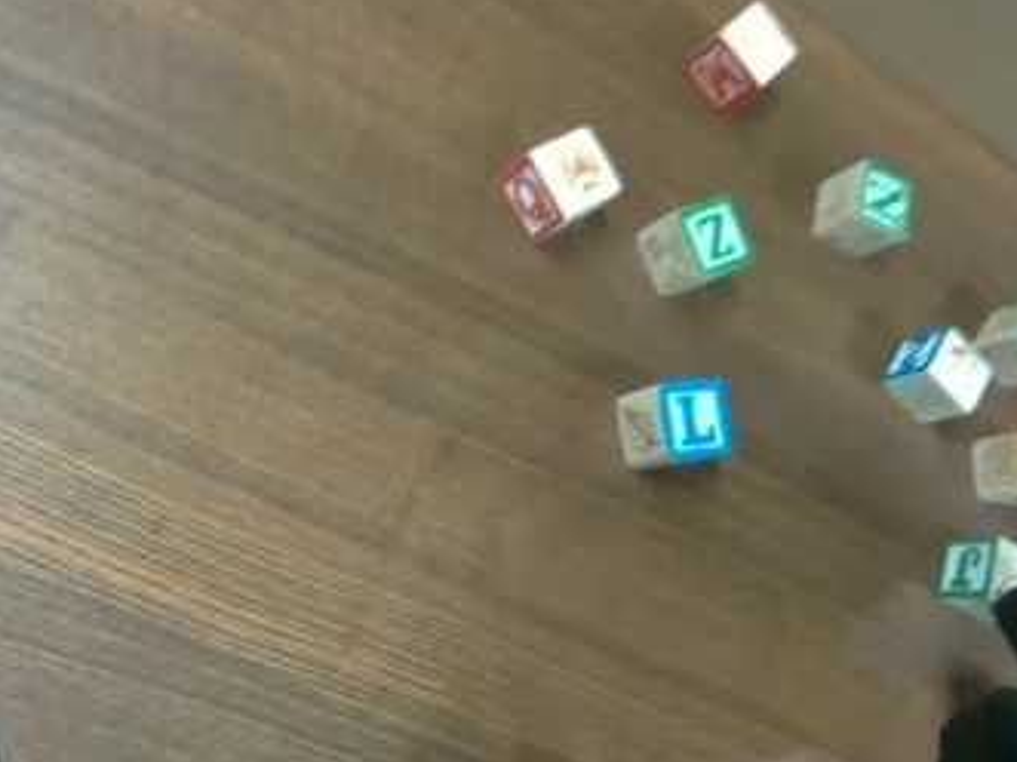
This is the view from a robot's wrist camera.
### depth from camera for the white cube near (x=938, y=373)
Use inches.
17.5 inches.

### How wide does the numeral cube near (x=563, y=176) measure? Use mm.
42 millimetres.

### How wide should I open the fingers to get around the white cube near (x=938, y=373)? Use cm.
4.2 centimetres.

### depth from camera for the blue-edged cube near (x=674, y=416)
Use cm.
38.2 centimetres.

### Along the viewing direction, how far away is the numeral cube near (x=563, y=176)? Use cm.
38.5 centimetres.

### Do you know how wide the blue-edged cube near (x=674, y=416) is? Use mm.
42 millimetres.

